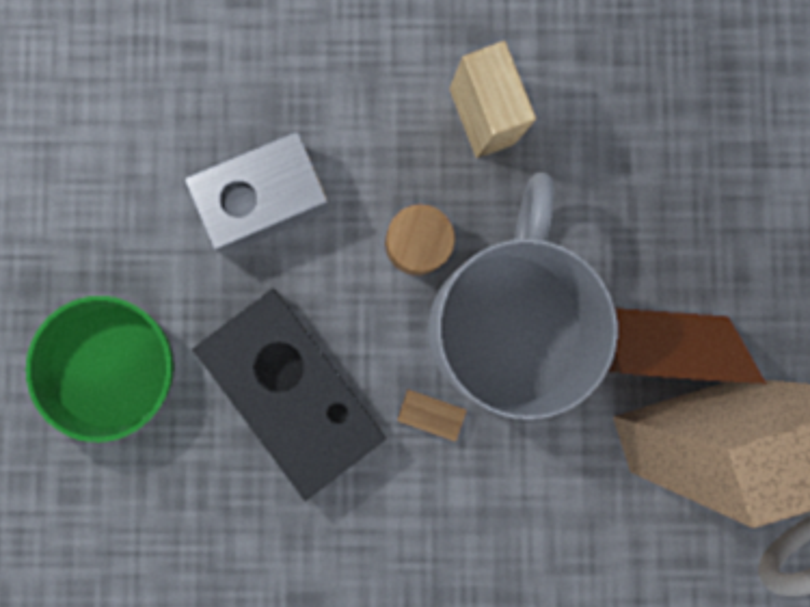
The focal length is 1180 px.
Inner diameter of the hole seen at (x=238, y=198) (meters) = 0.019 meters
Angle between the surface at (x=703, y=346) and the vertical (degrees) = 29 degrees
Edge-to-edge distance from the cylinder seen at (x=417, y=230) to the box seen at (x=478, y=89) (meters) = 0.039 meters
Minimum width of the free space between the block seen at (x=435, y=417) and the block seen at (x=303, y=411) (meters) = 0.010 meters
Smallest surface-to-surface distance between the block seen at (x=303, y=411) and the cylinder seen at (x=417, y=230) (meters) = 0.057 meters
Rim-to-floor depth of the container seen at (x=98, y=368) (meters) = 0.031 meters
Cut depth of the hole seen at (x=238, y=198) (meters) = 0.028 meters
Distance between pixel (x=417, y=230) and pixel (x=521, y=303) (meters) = 0.074 meters
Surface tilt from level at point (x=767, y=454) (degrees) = 0 degrees
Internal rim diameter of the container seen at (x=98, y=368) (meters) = 0.068 meters
